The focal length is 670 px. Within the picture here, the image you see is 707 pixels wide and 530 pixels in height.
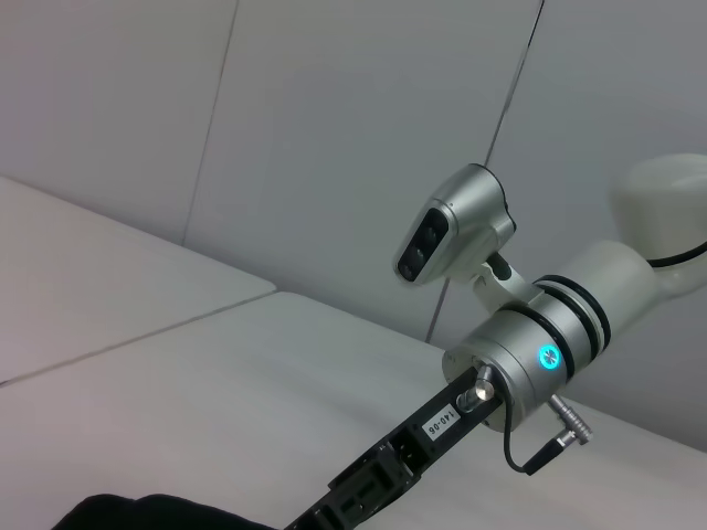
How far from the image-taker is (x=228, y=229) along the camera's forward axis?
36.08 inches

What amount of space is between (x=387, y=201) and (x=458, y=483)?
0.407 meters

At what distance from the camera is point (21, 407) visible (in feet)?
1.470

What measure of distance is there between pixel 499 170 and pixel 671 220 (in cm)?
35.6

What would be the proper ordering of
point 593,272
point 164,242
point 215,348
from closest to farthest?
point 593,272, point 215,348, point 164,242

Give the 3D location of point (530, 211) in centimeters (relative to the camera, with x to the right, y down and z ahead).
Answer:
(21.3, -6.6, 77.9)

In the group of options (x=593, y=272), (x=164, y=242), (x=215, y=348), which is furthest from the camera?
(x=164, y=242)

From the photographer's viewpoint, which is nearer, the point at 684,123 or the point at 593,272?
the point at 593,272

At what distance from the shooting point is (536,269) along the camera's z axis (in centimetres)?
78.9

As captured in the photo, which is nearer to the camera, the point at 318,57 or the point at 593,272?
the point at 593,272

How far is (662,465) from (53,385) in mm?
554

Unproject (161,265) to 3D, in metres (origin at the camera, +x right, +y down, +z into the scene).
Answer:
(-0.227, -0.003, 0.834)

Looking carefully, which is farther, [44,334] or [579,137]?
[579,137]

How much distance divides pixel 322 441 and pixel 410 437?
168mm

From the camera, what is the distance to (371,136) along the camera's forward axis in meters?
0.826

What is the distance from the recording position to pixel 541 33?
74.4 centimetres

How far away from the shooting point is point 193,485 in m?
0.418

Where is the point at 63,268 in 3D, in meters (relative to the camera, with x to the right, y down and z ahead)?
(-0.301, 0.001, 0.724)

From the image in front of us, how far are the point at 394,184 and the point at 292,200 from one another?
0.461 feet

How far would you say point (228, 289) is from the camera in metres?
0.811

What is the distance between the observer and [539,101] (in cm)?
75.5

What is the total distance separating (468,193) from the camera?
1.431 feet

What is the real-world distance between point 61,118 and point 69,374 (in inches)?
22.93
